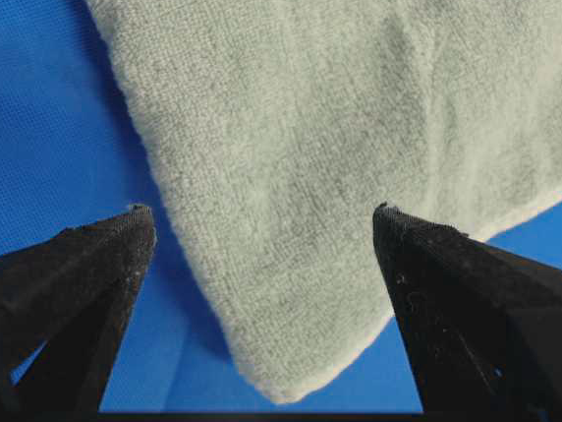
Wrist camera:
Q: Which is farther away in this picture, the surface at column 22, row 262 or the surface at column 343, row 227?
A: The surface at column 343, row 227
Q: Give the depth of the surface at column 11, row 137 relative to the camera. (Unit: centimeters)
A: 23.9 cm
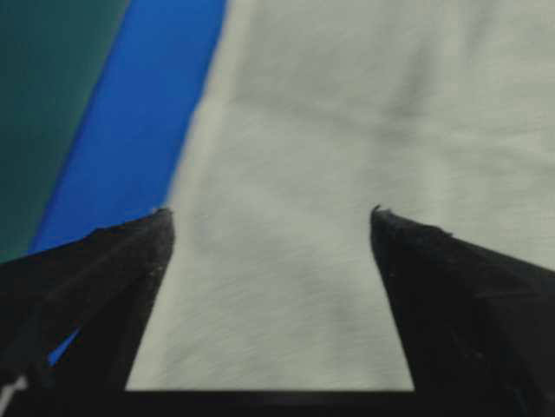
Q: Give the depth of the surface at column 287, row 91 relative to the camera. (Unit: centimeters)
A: 33.5 cm
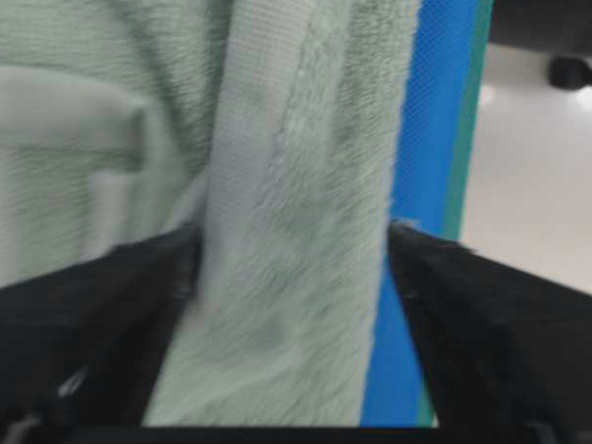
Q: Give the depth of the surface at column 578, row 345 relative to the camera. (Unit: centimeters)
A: 9.0 cm
